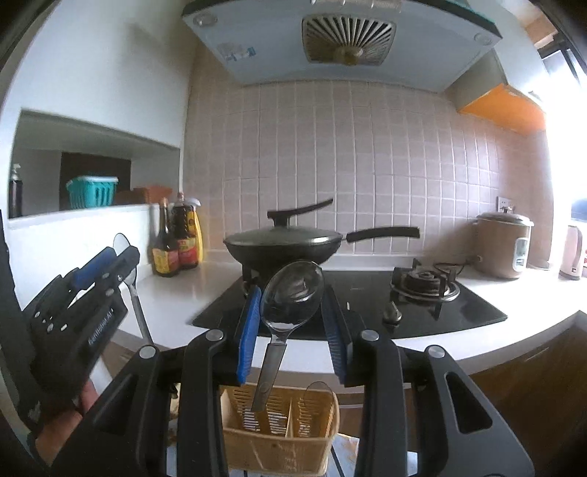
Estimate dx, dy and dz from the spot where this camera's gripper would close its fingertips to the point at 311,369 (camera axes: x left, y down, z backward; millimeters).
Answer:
(-27, 159, -169)

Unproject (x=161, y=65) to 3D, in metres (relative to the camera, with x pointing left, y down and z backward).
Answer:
(0.518, -0.686, -0.577)

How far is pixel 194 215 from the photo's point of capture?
0.850m

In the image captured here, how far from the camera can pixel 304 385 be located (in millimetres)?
293

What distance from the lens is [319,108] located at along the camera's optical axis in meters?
0.778

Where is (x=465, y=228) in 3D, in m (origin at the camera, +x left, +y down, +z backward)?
(-0.749, -0.044, -0.769)

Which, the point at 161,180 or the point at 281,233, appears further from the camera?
the point at 161,180

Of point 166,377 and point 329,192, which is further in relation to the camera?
point 329,192

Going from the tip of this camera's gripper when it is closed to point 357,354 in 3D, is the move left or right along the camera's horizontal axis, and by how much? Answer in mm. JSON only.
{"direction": "right", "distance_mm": 22}

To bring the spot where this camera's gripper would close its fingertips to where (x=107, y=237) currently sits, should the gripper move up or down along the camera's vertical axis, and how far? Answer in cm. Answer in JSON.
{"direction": "up", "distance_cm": 4.2}

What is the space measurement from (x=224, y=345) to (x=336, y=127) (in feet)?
2.863

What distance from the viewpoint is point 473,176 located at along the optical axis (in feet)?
2.389

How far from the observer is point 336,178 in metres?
0.818

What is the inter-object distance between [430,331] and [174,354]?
17.84 inches

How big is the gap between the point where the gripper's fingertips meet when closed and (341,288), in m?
0.514

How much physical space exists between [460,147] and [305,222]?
769mm

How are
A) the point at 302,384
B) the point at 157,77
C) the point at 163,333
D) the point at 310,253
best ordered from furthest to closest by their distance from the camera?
the point at 157,77, the point at 310,253, the point at 163,333, the point at 302,384

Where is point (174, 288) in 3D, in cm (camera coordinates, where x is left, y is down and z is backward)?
(35.2, 14.7, -59.9)

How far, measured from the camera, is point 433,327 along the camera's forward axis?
1.214 feet

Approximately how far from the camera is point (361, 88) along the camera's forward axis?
740mm

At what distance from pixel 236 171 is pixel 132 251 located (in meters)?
0.760

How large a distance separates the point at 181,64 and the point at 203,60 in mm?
145

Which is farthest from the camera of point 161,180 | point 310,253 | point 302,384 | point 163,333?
point 161,180

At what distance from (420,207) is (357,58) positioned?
1.982 ft

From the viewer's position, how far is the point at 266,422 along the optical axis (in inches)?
8.89

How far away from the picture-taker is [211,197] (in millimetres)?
890

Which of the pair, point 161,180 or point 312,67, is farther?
point 161,180
